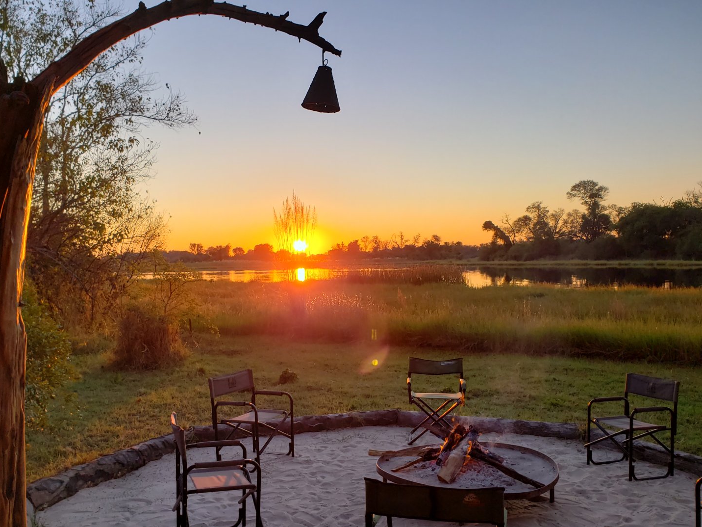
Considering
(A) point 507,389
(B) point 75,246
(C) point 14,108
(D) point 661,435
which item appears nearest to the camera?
(C) point 14,108

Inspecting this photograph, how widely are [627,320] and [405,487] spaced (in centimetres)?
1090

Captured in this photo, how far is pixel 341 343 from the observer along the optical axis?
11.3m

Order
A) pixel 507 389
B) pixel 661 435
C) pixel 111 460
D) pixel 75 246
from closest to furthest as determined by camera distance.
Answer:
1. pixel 111 460
2. pixel 661 435
3. pixel 507 389
4. pixel 75 246

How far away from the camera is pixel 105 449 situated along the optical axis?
4677mm

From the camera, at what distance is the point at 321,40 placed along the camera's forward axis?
10.6 feet

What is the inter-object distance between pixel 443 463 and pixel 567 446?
1.84 metres

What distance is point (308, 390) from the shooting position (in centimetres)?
710

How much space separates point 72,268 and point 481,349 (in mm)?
7271

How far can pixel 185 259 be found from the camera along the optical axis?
11346 millimetres

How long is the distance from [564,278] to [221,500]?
35205 mm

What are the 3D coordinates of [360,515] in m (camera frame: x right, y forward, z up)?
(0.06, 3.44, -1.59)

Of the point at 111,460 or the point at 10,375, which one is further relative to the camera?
the point at 111,460

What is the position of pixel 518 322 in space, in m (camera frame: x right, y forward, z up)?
(3.29, 10.77, -1.16)

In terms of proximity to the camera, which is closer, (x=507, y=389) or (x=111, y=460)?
(x=111, y=460)

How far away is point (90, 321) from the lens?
355 inches

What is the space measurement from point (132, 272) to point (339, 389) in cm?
439

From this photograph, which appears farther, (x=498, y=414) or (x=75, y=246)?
(x=75, y=246)

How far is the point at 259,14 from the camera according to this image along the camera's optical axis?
2906mm

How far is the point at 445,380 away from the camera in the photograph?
8.02m

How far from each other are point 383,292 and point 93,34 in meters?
18.5

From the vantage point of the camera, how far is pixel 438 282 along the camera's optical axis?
79.1ft

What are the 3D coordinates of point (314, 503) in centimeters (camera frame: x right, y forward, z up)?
(-25, 364, -161)
